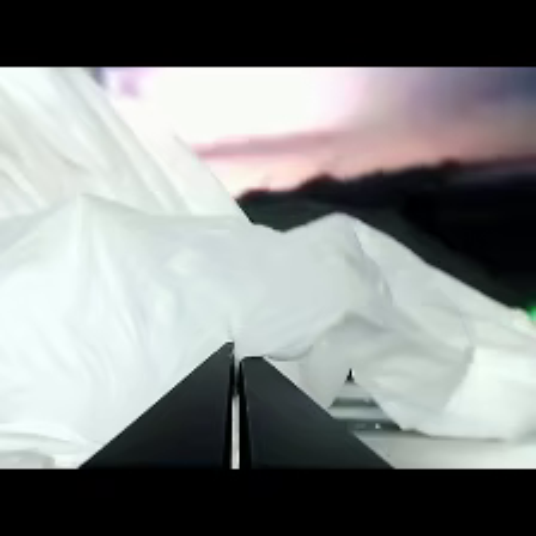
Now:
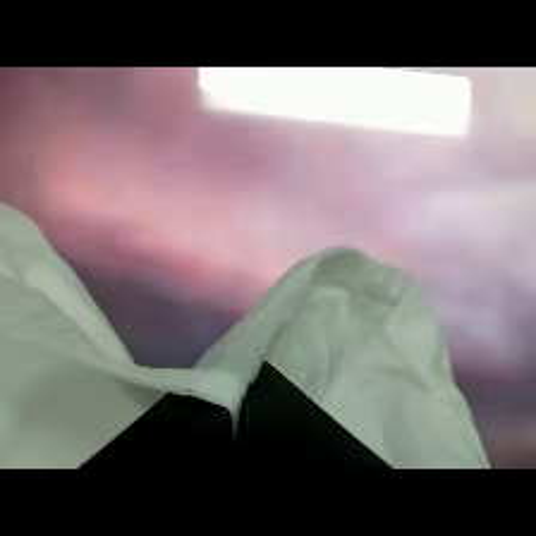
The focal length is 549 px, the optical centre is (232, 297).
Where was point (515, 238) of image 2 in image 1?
out of view
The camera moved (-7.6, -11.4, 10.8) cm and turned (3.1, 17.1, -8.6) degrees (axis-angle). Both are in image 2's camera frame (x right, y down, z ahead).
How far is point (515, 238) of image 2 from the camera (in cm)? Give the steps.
In image 1: out of view, so can't triangulate
Depth ~ 34.6 cm
